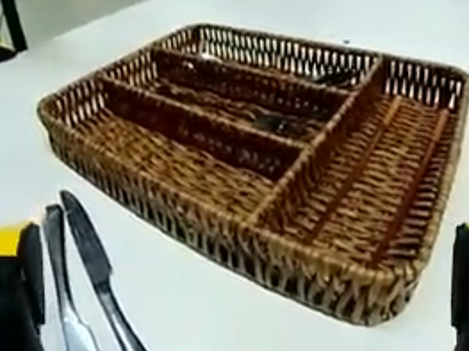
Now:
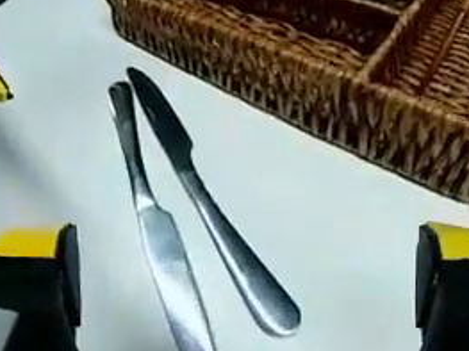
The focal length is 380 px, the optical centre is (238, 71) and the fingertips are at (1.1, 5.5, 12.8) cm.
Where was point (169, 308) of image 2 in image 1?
out of view
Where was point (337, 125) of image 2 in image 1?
[236, 256]
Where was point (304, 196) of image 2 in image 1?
[204, 319]
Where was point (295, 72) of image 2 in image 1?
[196, 211]
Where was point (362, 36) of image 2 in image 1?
[272, 166]
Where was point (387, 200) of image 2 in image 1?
[281, 324]
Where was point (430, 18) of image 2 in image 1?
[345, 139]
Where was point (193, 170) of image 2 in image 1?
[110, 292]
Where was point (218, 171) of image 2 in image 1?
[132, 291]
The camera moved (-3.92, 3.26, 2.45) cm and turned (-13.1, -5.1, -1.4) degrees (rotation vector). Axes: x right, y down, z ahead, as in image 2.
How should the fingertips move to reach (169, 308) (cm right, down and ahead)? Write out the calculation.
Same point in image 1: out of view, so can't triangulate
Estimated depth: about 14.7 cm
Right of the camera: about -3.2 cm
Down from the camera: about 10.9 cm
Offset = (right, down, depth) - fingertips = (-3.2, 10.9, 14.7) - (1.1, 5.5, 12.8) = (-4.3, 5.4, 1.9) cm
Between the fingers? no
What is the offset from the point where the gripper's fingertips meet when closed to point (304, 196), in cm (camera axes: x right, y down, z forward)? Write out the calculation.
Same point in image 1: (204, 319)
Lens distortion: too large to triangulate
Estimated depth: about 18.9 cm
Right of the camera: about 3.4 cm
Down from the camera: about 6.6 cm
Offset = (right, down, depth) - fingertips = (3.4, 6.6, 18.9) - (1.1, 5.5, 12.8) = (2.3, 1.1, 6.1) cm
Between the fingers? no
